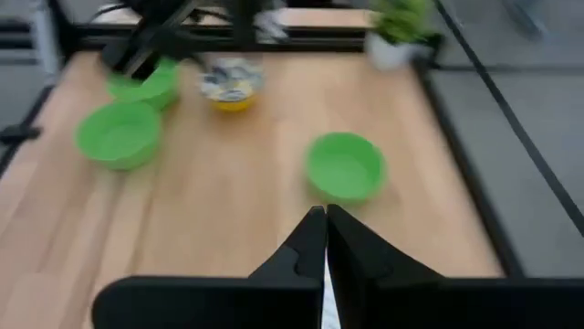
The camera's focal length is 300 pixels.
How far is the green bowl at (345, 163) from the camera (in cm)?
45.9
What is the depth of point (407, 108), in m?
0.587
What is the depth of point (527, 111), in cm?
191.2
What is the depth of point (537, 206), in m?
1.523
